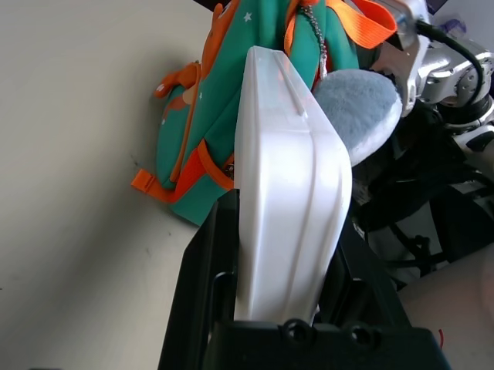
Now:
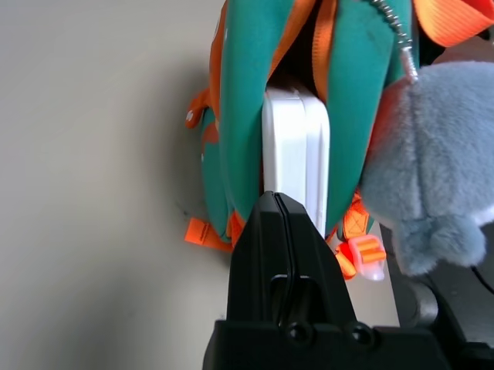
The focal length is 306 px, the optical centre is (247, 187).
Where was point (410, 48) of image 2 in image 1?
[325, 56]
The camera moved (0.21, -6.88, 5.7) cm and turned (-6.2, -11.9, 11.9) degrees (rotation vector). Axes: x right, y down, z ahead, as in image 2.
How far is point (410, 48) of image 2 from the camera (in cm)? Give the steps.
Same point in image 1: (325, 56)
Lens distortion: small
Corrected for the turn = (325, 56) rotated by (6.2, 11.9, -11.9) degrees = (367, -19)
Shift in y = -19 − 48 = -67 px
Pixels from centre = -19 − 187 = -206 px
Depth = (focal length × move down − pixels from centre × move ahead) ÷ shift = (306 × (-6.88) − (-206) × 5.7) ÷ (-67) = (-2105.28 − (-1174.2)) ÷ (-67) = -931.08 ÷ (-67) = 13.9 cm
